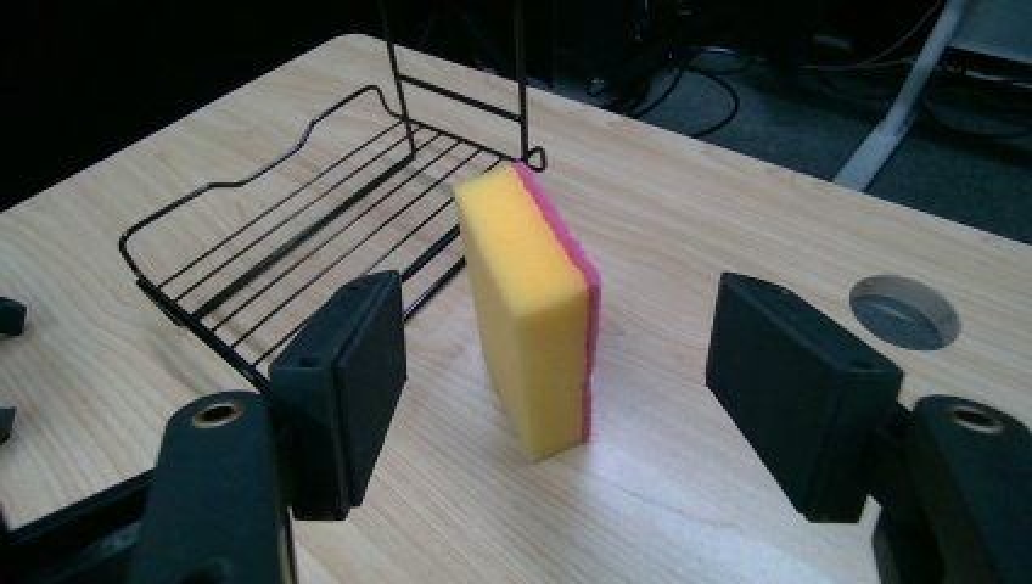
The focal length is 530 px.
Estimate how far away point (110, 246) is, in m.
0.359
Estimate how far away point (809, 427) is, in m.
0.075
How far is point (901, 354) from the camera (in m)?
0.259
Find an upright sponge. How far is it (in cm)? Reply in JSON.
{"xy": [531, 307], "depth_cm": 15.9}
